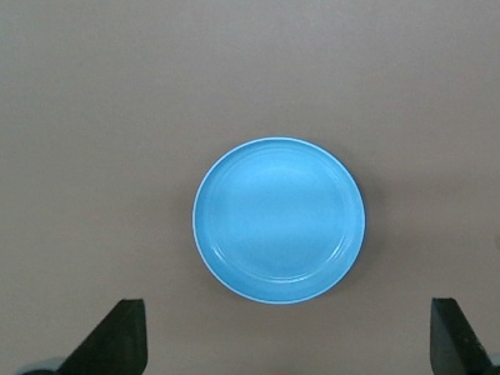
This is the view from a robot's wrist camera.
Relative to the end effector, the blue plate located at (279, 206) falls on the left.
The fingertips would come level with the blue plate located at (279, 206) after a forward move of 40.5 centimetres.
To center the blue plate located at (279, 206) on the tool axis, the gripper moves 3.9 centimetres left and 6.9 centimetres down.
